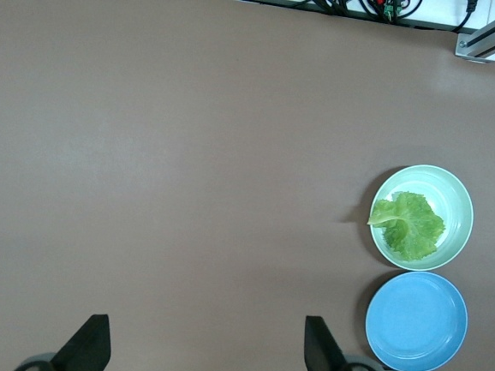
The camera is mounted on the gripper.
1. Is the claim 'the lettuce is not on the right side of the photo' correct?
no
2. To spot the lettuce near the end of an edge-to-edge sweep of the photo, should the sweep begin at the right or left edge?
left
